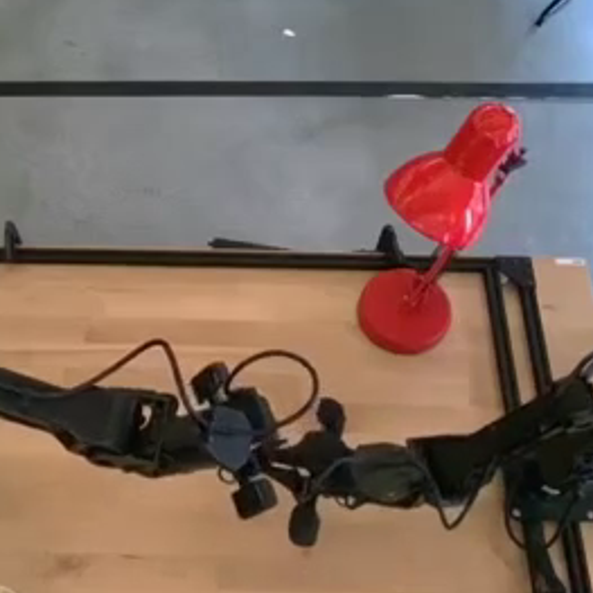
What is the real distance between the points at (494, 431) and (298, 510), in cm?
24.4
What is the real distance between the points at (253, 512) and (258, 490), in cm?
2.7
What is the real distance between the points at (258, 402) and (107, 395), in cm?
16.3
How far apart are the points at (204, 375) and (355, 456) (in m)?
0.212
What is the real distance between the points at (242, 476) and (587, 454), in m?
0.411
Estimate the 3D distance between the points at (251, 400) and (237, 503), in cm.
12.7
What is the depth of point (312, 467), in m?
0.838
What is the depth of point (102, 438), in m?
0.708
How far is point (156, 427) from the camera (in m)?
0.726
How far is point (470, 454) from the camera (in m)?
0.810
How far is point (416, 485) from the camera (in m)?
0.826
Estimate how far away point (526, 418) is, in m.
0.748
